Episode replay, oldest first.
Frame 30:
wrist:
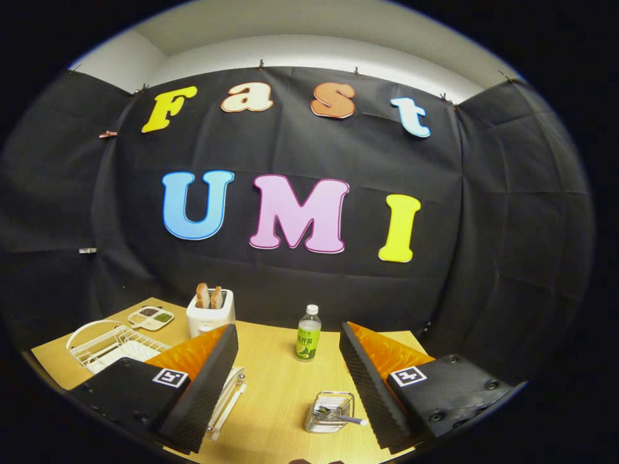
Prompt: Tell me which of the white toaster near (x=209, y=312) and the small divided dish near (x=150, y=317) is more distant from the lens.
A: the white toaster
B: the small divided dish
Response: B: the small divided dish

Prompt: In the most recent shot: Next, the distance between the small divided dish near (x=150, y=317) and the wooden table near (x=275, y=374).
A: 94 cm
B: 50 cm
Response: B: 50 cm

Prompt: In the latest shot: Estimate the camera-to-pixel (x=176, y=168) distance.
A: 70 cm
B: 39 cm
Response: A: 70 cm

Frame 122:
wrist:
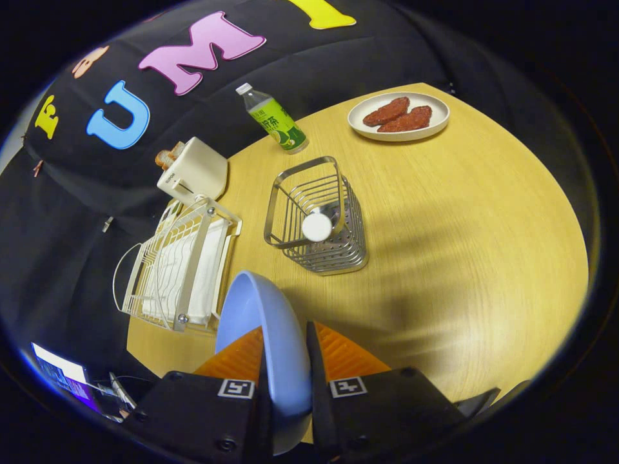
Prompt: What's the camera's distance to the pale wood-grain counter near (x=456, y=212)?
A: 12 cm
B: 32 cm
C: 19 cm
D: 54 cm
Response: C: 19 cm

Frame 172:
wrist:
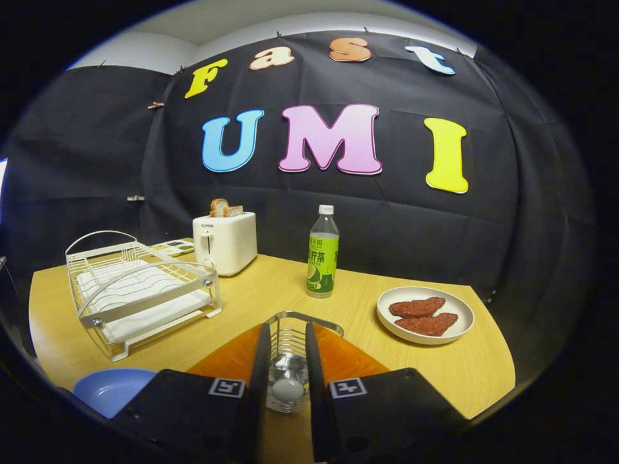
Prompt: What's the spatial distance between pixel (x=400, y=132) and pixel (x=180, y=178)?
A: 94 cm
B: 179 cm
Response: A: 94 cm

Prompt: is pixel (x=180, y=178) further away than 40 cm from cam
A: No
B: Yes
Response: B: Yes

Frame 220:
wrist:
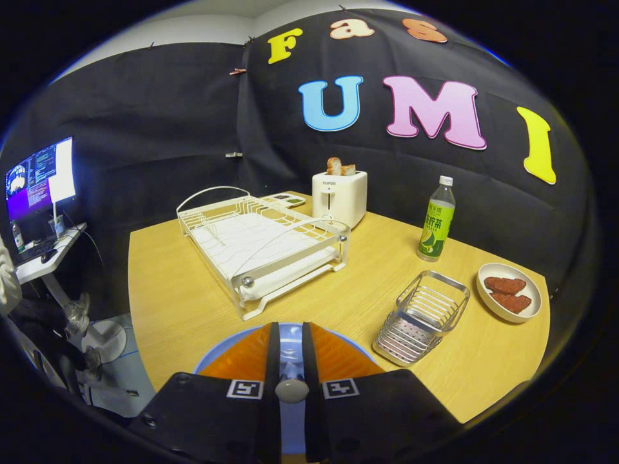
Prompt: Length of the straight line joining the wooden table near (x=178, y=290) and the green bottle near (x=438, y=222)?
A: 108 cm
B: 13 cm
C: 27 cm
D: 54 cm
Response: D: 54 cm

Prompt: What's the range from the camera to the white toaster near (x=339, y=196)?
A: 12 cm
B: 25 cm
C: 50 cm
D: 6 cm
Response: C: 50 cm

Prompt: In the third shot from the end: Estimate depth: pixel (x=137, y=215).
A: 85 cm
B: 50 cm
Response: A: 85 cm

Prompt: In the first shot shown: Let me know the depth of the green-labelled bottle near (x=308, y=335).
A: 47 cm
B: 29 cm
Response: A: 47 cm

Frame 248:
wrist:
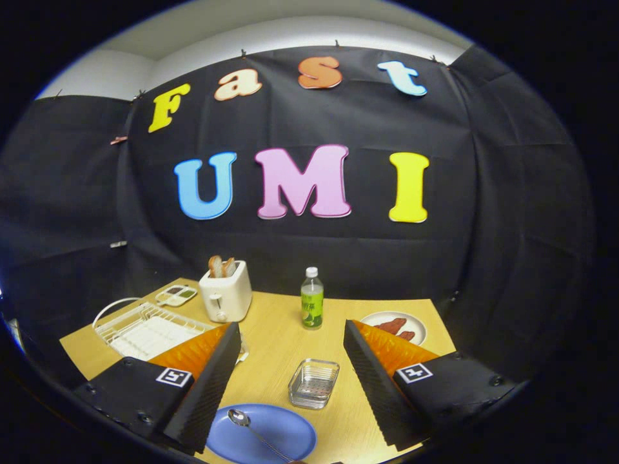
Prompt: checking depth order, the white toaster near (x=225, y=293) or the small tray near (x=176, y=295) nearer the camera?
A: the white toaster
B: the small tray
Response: A: the white toaster

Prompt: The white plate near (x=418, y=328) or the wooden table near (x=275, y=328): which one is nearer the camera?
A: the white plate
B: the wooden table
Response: A: the white plate

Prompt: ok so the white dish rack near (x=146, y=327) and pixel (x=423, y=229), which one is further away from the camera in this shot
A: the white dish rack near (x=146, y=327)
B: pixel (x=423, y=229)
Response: B: pixel (x=423, y=229)

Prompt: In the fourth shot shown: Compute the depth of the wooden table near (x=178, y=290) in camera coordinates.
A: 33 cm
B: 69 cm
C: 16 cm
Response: A: 33 cm

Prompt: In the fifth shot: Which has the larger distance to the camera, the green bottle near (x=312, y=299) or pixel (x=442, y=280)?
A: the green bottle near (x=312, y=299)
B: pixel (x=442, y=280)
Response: B: pixel (x=442, y=280)

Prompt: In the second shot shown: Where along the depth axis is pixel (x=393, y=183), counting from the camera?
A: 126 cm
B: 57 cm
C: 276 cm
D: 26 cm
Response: D: 26 cm

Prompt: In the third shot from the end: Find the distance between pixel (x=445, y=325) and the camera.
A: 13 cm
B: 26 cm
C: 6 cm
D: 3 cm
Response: B: 26 cm

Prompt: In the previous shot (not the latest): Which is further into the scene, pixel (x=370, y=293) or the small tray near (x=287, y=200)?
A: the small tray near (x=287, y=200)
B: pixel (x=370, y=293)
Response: A: the small tray near (x=287, y=200)

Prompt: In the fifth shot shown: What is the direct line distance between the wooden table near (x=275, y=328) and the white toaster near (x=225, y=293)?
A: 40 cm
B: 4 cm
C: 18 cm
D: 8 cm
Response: C: 18 cm

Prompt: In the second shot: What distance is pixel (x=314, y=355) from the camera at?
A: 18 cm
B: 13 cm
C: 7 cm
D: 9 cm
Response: D: 9 cm

